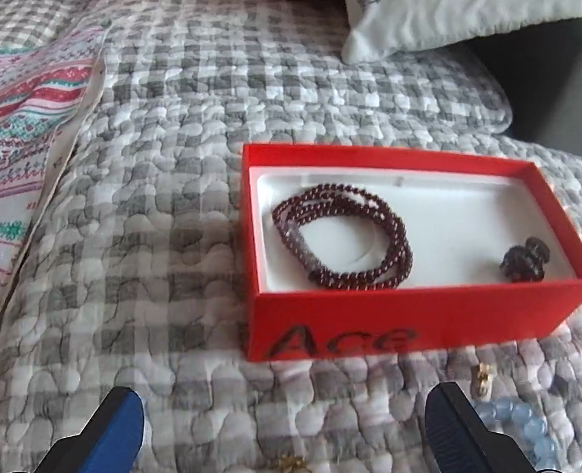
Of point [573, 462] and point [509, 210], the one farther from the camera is point [509, 210].
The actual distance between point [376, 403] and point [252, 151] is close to 138 mm.
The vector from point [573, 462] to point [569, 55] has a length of 373 mm.
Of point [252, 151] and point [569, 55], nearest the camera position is point [252, 151].
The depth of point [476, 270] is 219 mm.
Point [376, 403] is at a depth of 203 mm.
